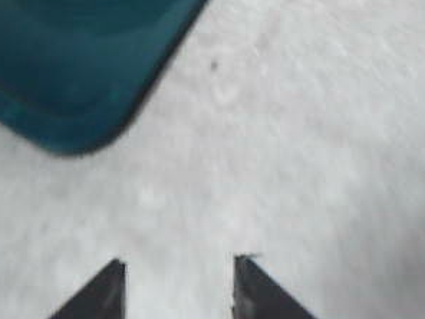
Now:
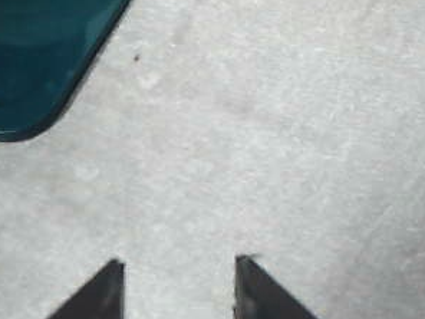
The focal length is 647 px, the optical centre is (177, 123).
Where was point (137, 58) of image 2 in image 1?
[214, 65]
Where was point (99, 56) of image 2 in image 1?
[172, 62]
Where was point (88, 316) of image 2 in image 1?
on the gripper
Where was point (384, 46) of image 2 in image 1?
out of view
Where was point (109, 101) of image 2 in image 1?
[181, 116]
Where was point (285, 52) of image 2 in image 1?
[392, 66]
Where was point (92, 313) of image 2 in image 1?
on the gripper
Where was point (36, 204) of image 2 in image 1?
[95, 233]
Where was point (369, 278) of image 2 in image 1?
out of view
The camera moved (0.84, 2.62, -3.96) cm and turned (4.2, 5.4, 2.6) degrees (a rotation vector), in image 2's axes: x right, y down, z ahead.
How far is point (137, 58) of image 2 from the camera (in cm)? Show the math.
Match in image 1: (214, 65)
Lens distortion: small
Without the rotation = (214, 65) rotated by (-4.2, -5.4, -2.6) degrees = (151, 112)
Disparity in y = 112 - 58 = 54 px
Pixels from centre = 112 - 123 = -11 px
Depth = (focal length * move down - pixels from centre * move ahead) / disparity = (647 * 2.62 - (-11) * (-3.96)) / 54 = (1695.14 - 43.56) / 54 = 1651.58 / 54 = 30.6 cm
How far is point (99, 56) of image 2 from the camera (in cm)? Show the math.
Match in image 1: (172, 62)
Lens distortion: small
Without the rotation = (172, 62) rotated by (-4.2, -5.4, -2.6) degrees = (109, 111)
Disparity in y = 111 - 56 = 55 px
Pixels from centre = 111 - 123 = -12 px
Depth = (focal length * move down - pixels from centre * move ahead) / disparity = (647 * 2.62 - (-12) * (-3.96)) / 55 = (1695.14 - 47.52) / 55 = 1647.62 / 55 = 30.0 cm
